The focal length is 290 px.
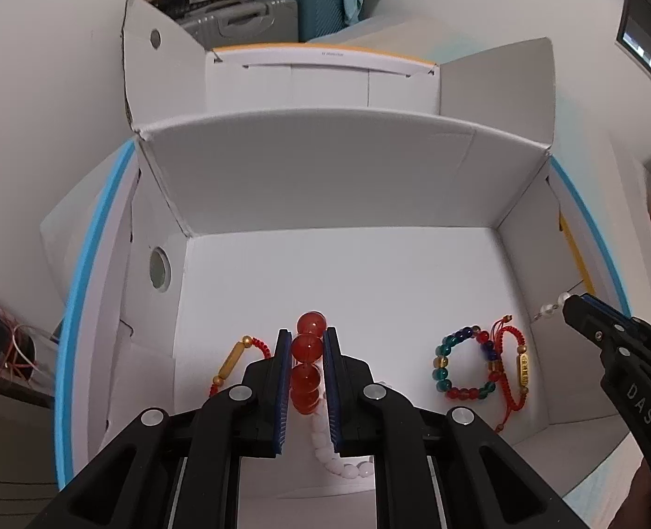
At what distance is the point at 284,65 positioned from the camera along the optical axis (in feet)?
1.038

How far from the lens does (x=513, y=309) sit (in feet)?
0.764

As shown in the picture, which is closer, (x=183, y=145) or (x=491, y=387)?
(x=183, y=145)

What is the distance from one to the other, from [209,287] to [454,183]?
0.223 m

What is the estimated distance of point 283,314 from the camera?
0.216m

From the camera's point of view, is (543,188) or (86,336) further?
(543,188)

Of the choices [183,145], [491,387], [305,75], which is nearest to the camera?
[183,145]

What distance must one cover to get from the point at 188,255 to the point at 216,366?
10.2 cm

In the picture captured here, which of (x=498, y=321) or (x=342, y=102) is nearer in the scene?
(x=498, y=321)

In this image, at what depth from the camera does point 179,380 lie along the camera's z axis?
183mm

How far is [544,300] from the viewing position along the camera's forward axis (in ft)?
0.690

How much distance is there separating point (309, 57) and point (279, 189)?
0.249 m

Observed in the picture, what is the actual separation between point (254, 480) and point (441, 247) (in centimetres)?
25.5

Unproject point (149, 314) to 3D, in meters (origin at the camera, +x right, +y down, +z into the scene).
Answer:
(-0.117, 0.033, 0.163)

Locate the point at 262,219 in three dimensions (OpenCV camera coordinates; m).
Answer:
(-0.053, -0.039, 0.237)

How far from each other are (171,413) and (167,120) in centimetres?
20.4

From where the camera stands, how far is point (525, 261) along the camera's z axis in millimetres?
237

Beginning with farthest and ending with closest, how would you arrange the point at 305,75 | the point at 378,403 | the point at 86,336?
the point at 305,75 > the point at 86,336 > the point at 378,403

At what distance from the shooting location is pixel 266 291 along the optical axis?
22.5 cm

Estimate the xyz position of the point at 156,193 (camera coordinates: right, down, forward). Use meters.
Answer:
(-0.122, -0.053, 0.178)

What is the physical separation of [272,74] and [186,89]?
13.2 centimetres

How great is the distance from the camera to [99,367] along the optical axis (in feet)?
0.320

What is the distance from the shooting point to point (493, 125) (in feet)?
0.856
